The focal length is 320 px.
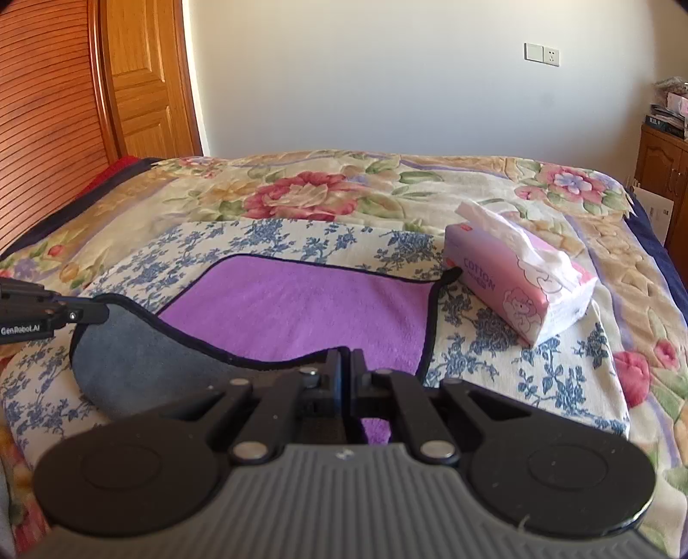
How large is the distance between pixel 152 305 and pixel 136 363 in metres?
0.158

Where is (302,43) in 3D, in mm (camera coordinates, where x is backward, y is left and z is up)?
(-1305, 227, 1236)

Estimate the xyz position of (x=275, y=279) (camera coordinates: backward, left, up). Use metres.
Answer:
(-0.365, 0.082, 0.003)

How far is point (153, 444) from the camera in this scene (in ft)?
0.167

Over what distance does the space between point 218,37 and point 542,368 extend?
211.3 centimetres

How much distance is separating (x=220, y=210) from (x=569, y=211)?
743 mm

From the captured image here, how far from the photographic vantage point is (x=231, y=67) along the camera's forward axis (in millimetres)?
1475

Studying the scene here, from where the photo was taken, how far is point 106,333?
0.689 feet

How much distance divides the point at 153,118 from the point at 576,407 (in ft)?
6.613

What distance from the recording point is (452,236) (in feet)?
1.098

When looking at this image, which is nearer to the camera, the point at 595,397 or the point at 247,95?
the point at 595,397

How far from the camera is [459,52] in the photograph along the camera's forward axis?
111.6 centimetres

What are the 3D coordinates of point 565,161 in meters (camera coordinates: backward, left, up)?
(-1.210, -1.079, 0.593)

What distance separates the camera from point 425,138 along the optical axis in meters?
1.429

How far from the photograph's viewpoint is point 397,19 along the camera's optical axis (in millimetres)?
1106

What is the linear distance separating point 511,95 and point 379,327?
1.451m

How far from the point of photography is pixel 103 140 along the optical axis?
74.5 centimetres

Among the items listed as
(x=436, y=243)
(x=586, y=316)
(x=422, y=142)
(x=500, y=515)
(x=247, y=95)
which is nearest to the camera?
(x=500, y=515)

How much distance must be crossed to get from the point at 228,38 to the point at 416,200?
168.6cm

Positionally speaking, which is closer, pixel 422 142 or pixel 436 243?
pixel 436 243

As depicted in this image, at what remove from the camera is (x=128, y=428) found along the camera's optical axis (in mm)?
54

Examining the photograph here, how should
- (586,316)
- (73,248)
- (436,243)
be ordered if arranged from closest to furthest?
(586,316)
(436,243)
(73,248)

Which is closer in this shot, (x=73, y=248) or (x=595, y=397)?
(x=595, y=397)
